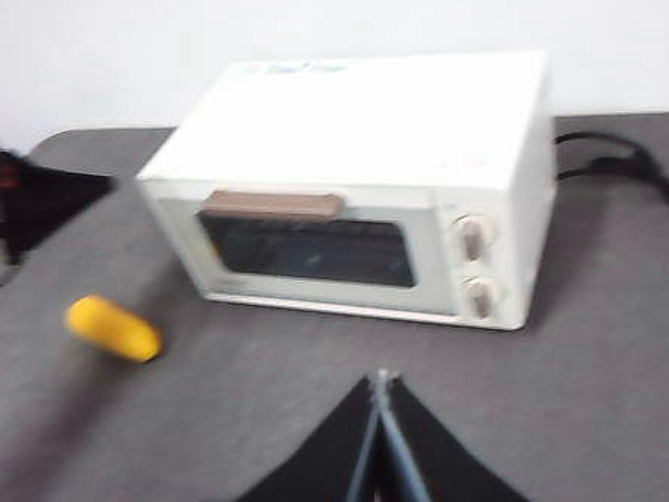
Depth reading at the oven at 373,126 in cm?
Approx. 63.0 cm.
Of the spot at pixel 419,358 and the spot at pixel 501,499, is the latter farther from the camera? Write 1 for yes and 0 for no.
0
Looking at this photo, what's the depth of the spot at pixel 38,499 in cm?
Approx. 67.8 cm.
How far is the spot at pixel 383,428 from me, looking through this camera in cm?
Approx. 11.4 cm.
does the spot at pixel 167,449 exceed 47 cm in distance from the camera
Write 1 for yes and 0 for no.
1
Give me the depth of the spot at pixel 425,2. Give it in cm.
Approx. 86.7 cm.
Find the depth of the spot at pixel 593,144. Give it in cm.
Approx. 85.5 cm.
